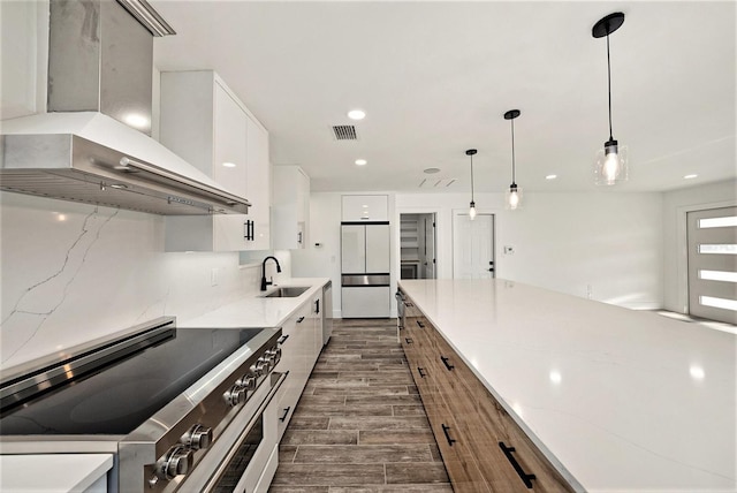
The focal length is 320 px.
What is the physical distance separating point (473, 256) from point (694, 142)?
3.62m

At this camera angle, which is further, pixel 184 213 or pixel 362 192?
pixel 362 192

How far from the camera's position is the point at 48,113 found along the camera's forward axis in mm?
999

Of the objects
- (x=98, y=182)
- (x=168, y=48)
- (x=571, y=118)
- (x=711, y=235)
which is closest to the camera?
(x=98, y=182)

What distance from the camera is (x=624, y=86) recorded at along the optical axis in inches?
84.9

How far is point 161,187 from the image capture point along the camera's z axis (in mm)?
1118

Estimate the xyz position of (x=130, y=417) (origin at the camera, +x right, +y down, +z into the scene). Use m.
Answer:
(-0.64, 0.46, 0.88)

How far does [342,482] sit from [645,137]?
4006 millimetres

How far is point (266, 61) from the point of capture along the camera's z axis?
1.82 m

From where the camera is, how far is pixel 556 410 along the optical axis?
0.83 meters

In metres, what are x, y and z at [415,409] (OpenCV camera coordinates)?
(0.38, 1.32, 2.64)

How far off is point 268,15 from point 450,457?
7.59 ft

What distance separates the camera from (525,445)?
2.78 feet

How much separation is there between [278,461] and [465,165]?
3731 millimetres

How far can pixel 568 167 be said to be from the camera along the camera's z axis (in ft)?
14.5

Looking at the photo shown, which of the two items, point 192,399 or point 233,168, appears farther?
point 233,168

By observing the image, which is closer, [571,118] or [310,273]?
[571,118]

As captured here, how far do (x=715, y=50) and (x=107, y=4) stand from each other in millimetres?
2915

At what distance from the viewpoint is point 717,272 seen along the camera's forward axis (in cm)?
571

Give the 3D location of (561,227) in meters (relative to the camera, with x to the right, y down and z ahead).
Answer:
(3.87, -0.38, 6.52)

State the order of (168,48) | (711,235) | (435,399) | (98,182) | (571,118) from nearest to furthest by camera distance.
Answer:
(98,182)
(168,48)
(435,399)
(571,118)
(711,235)

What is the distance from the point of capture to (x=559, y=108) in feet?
8.17

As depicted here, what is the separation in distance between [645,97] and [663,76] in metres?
0.32
